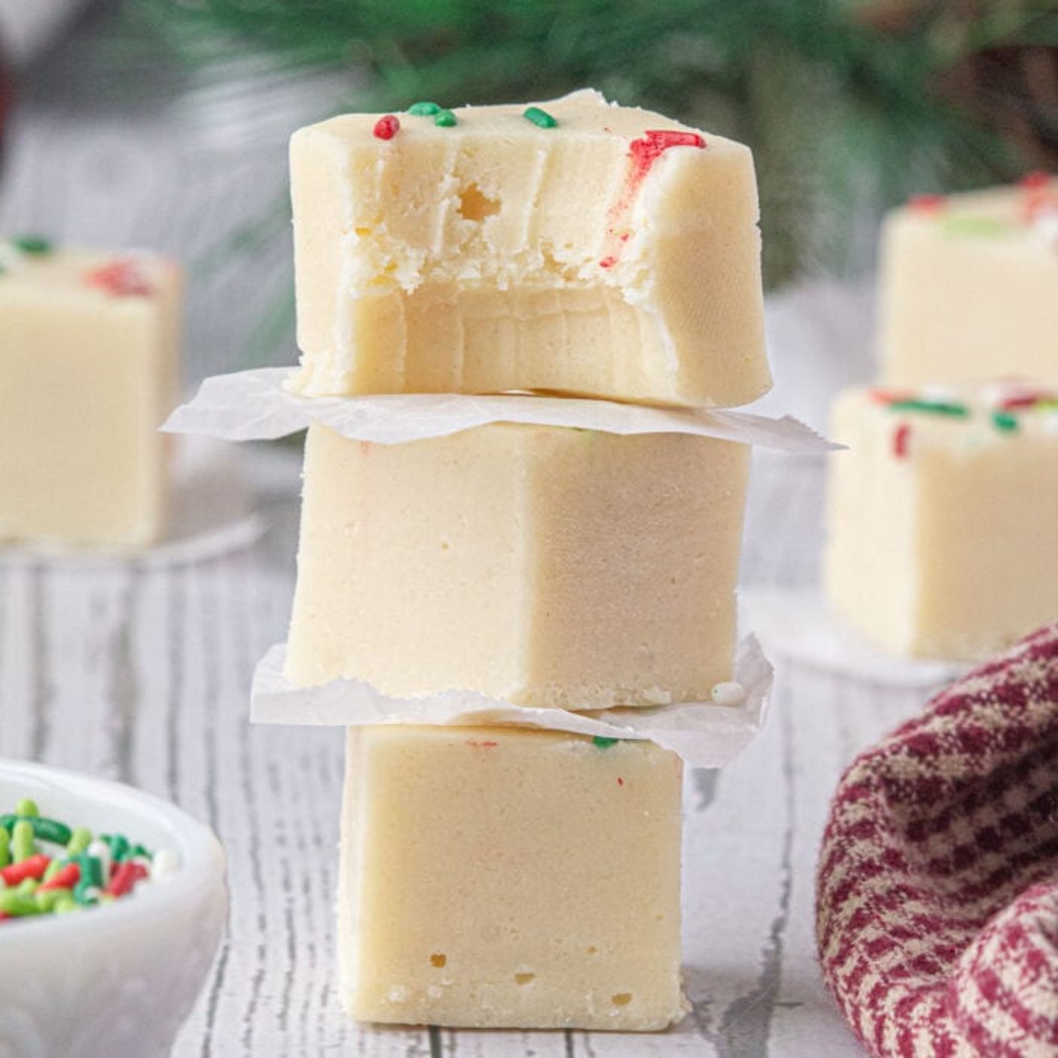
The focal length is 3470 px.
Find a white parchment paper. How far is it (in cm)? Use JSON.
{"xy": [452, 413], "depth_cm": 27.3}
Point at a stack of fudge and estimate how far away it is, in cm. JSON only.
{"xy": [520, 538], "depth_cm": 27.4}
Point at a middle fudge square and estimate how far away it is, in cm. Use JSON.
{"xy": [519, 564], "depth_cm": 27.4}
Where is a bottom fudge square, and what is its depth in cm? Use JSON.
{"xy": [508, 880], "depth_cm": 27.9}
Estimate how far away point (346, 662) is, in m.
0.282
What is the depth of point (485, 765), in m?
0.277
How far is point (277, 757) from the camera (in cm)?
34.7
